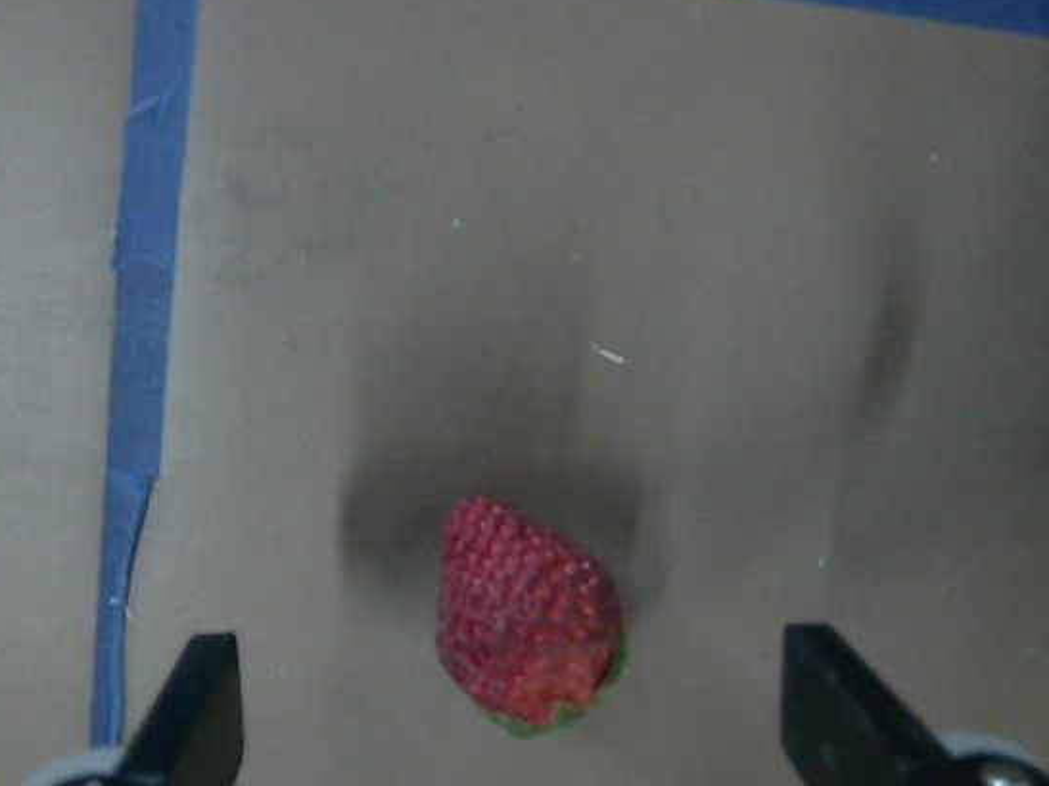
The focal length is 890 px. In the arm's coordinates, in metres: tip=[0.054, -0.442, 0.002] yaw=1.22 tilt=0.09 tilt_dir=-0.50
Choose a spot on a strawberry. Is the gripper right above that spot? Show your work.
Strawberry: pixel (532, 622)
Where the gripper would land: (505, 649)
Error right in the picture ~ 0.003 m
Error up in the picture ~ 0.014 m
Picture right, in the arm's axes = (cos(yaw), sin(yaw)) = (cos(1.22), sin(1.22)) = (0.344, 0.939)
Picture up, in the arm's axes = (-sin(yaw), cos(yaw)) = (-0.939, 0.344)
Move = error right * picture right + error up * picture up = 0.003 * (0.344, 0.939) + 0.014 * (-0.939, 0.344) = (-0.012, 0.008) m
New position = tip + move = (0.054, -0.442) + (-0.012, 0.008) = (0.042, -0.434) m
Distance to move = sqrt((-0.012)**2 + 0.008**2) = 0.014 m
Lined up (within 0.02 m)? 0.014 < 0.02, so yes
